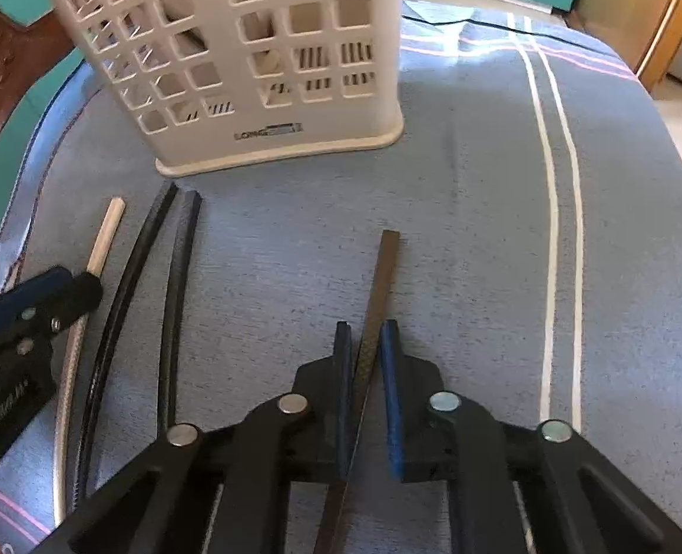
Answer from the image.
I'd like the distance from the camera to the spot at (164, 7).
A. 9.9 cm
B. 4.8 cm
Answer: A.
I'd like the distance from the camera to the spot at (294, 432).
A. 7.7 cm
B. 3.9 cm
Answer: A.
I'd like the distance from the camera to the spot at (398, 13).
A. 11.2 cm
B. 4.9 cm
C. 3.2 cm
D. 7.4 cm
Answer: A.
